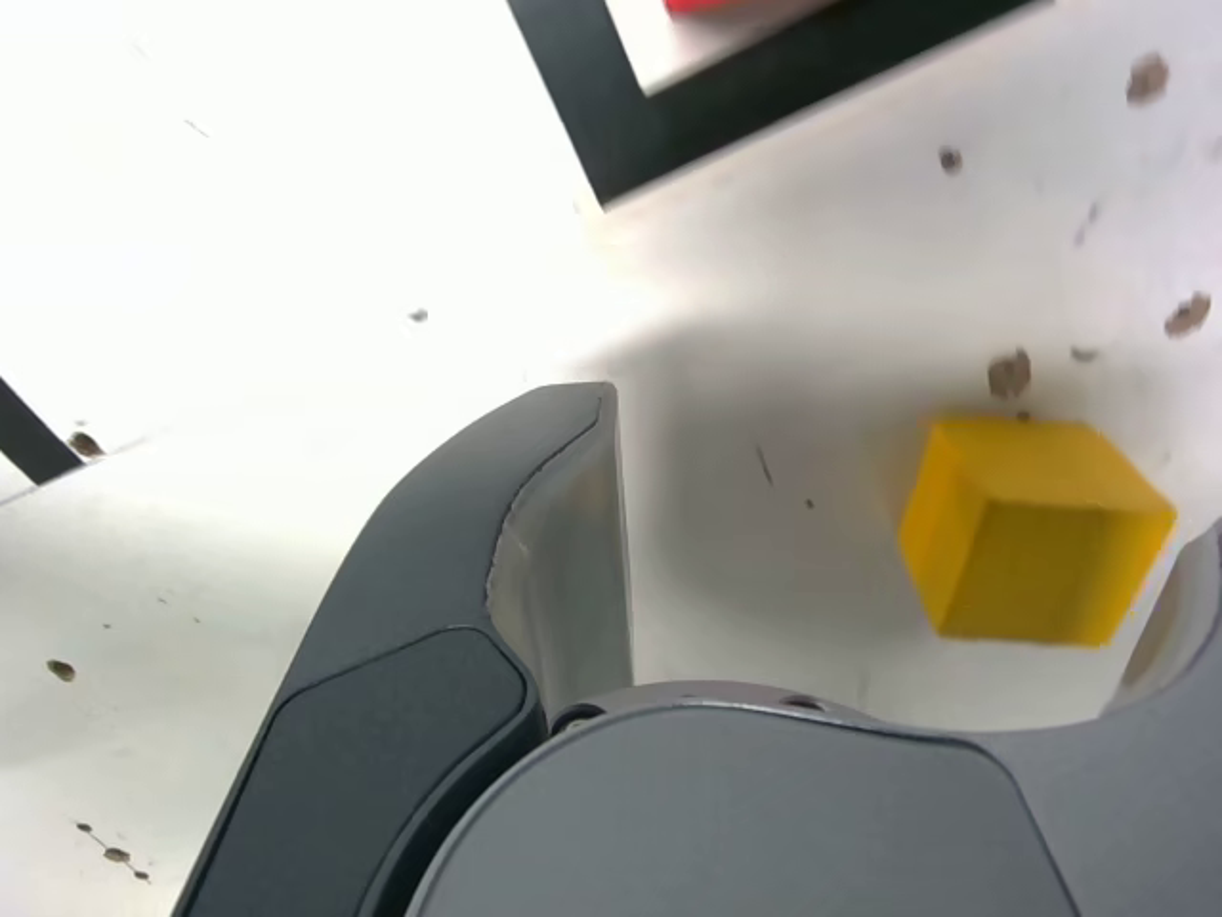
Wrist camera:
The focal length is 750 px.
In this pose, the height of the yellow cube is 0.041 m.
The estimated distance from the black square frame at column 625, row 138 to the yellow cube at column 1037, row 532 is 0.123 m.
